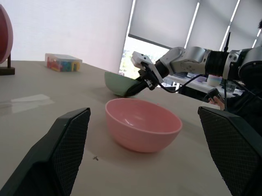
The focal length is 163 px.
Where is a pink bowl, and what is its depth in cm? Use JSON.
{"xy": [141, 125], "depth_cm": 33.6}
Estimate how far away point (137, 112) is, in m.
0.347
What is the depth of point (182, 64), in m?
0.431
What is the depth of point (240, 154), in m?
0.065
